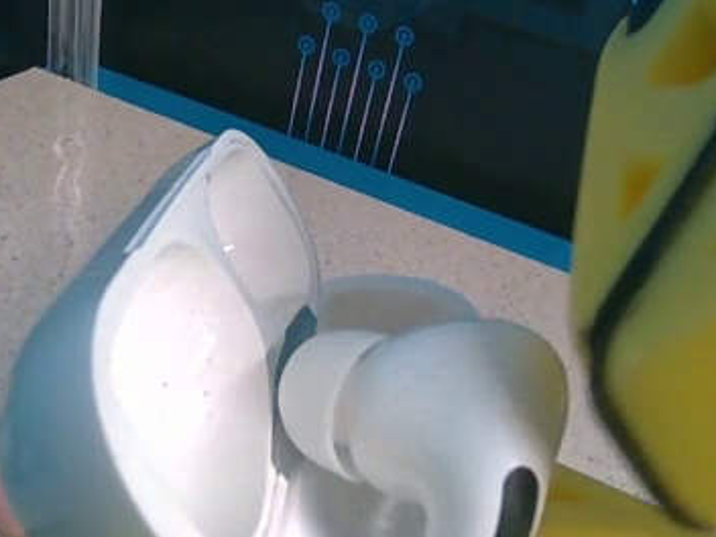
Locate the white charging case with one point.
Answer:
(153,397)

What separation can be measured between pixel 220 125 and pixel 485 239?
29.5 centimetres

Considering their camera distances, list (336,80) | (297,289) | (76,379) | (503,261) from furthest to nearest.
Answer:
(336,80) → (503,261) → (297,289) → (76,379)

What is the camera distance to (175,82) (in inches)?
32.16

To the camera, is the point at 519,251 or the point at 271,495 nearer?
the point at 271,495

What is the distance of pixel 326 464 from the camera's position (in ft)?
0.20

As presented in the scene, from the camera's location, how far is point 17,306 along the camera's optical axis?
0.51 meters

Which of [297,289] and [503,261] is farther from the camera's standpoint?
[503,261]

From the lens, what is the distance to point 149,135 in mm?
721

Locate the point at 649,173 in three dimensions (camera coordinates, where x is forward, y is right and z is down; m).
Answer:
(0.054, 0.020, -0.007)

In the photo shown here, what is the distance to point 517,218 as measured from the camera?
0.74m

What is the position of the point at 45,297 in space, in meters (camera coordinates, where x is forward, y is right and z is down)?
(0.519, -0.203, 0.019)

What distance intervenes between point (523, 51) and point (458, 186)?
0.471ft

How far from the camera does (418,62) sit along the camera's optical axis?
2.320 ft

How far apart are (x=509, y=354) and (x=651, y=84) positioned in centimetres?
2.4

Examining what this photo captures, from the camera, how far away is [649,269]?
0.05 meters

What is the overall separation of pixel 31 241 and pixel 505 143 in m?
0.41

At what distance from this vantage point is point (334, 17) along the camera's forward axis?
2.351 feet
